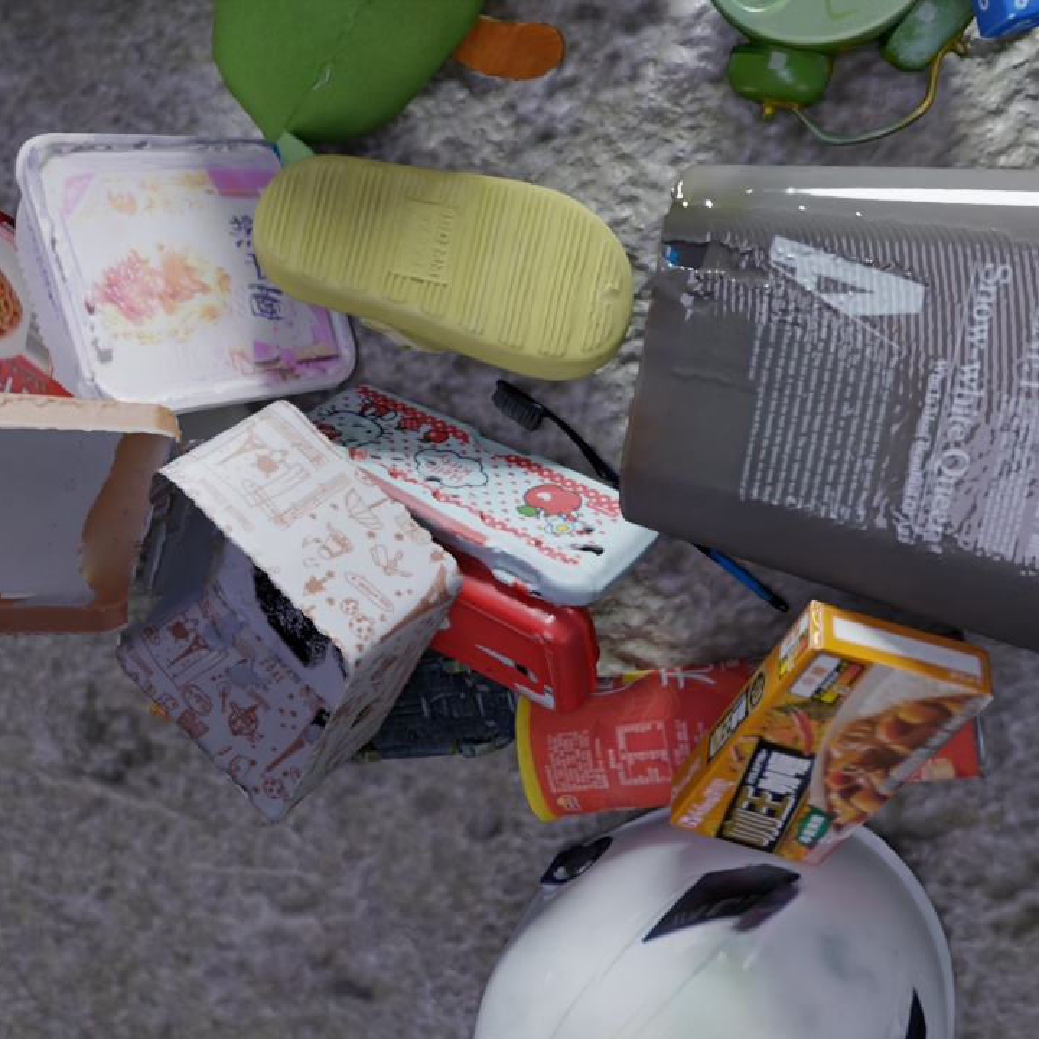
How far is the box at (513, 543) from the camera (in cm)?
66.7
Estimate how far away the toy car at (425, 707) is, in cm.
71.4
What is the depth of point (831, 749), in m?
0.547
